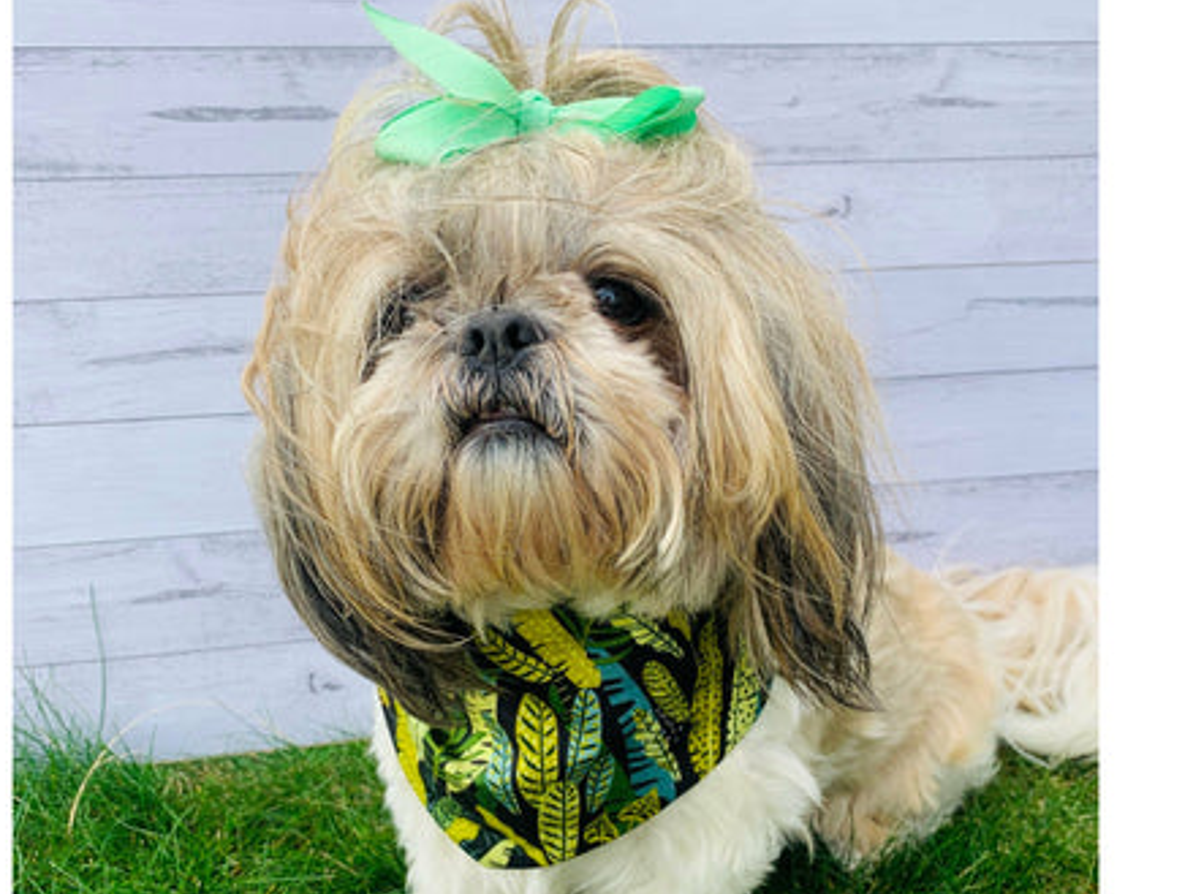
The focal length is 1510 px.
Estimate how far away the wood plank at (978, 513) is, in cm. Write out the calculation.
Opposite edges: (888, 532), (1098, 516)
Real size ≈ 12.1 cm
Size in the image = √((1098 − 888)² + (532 − 516)²) = 211 px
Distance from the camera = focal length × real size ÷ size in the image = 1510 × 12.1 ÷ 211 = 86.6 cm
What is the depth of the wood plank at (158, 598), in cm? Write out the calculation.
Opposite edges: (13, 608), (278, 585)
Real size ≈ 13.5 cm
Size in the image = √((278 − 13)² + (608 − 585)²) = 266 px
Distance from the camera = focal length × real size ÷ size in the image = 1510 × 13.5 ÷ 266 = 76.6 cm
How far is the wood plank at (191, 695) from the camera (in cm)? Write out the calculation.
Opposite edges: (15, 720), (369, 695)
Real size ≈ 18.8 cm
Size in the image = √((369 − 15)² + (720 − 695)²) = 355 px
Distance from the camera = focal length × real size ÷ size in the image = 1510 × 18.8 ÷ 355 = 80.0 cm
